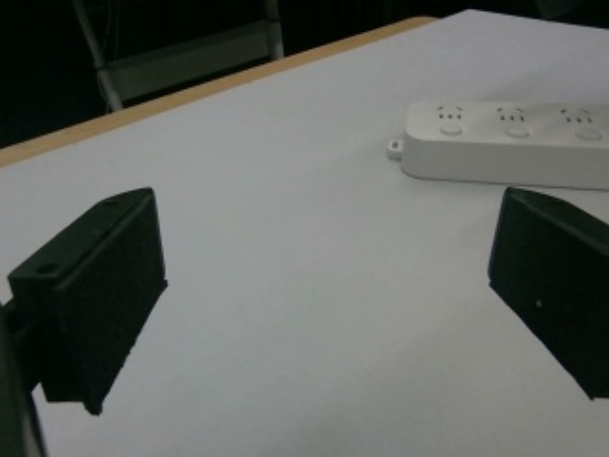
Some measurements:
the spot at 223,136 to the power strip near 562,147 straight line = 10.9 inches.
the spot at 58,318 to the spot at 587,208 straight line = 11.6 inches.
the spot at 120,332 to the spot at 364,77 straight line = 18.2 inches.
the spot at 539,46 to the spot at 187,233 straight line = 19.6 inches.
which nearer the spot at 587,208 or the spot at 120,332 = The spot at 120,332.
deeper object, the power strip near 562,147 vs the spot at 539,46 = The spot at 539,46.
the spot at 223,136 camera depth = 15.5 inches.
